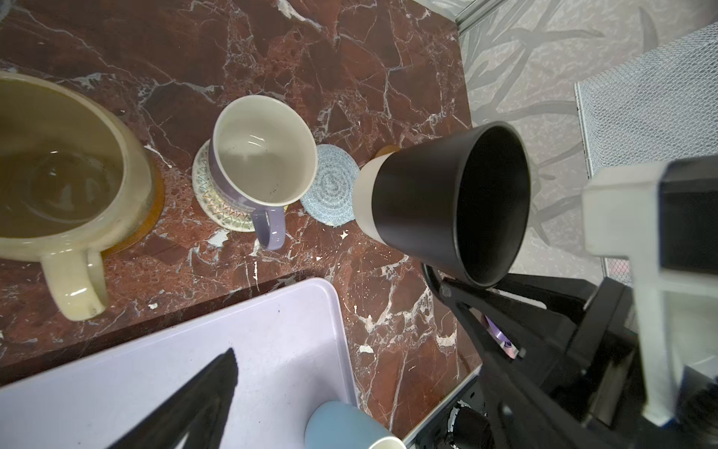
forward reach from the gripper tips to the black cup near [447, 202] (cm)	5.0
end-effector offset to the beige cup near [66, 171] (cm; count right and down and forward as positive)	-23.2, -3.3, +13.4
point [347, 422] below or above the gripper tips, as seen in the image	below
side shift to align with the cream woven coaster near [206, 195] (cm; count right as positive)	-15.4
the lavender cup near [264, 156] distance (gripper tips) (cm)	25.6
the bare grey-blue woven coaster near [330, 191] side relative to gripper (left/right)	left
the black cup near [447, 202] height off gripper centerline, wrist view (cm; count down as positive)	-4.2
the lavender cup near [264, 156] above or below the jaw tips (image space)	above
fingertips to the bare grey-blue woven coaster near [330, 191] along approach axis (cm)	26.2
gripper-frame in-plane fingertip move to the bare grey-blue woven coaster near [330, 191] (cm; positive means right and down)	-3.7, +3.1
